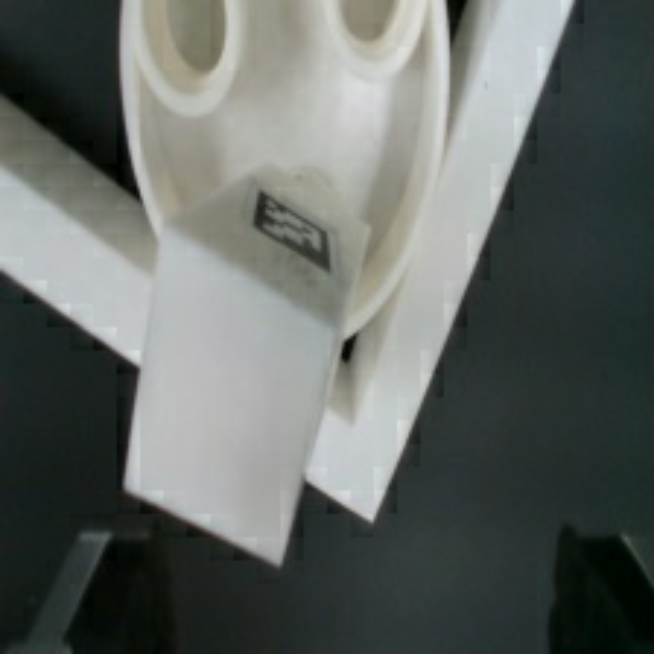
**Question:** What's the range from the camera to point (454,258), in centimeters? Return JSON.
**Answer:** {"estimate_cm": 16.1}

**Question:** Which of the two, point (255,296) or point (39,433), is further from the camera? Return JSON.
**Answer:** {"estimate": "point (39,433)"}

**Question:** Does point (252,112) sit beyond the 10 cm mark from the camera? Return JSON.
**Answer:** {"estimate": true}

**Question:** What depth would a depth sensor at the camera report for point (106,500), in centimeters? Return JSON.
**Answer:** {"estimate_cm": 21.3}

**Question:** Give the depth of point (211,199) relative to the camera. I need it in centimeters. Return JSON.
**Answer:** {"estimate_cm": 10.9}

